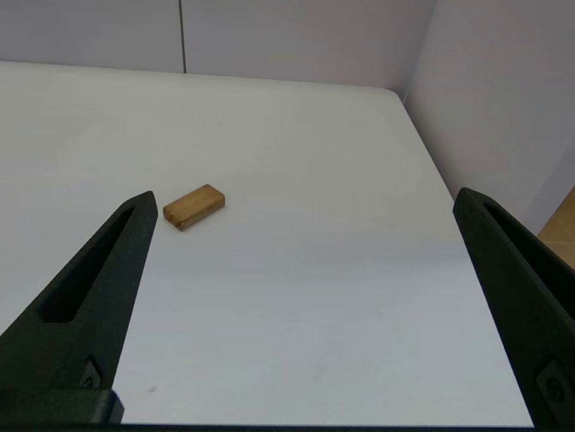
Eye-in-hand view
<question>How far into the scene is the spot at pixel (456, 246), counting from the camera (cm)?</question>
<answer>40.1</answer>
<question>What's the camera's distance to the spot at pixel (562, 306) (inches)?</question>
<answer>3.4</answer>
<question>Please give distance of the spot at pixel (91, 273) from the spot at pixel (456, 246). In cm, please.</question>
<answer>38.2</answer>
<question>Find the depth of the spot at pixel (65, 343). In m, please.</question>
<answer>0.067</answer>
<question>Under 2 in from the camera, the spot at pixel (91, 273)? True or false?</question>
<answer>false</answer>
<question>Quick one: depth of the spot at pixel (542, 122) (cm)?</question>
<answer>36.2</answer>
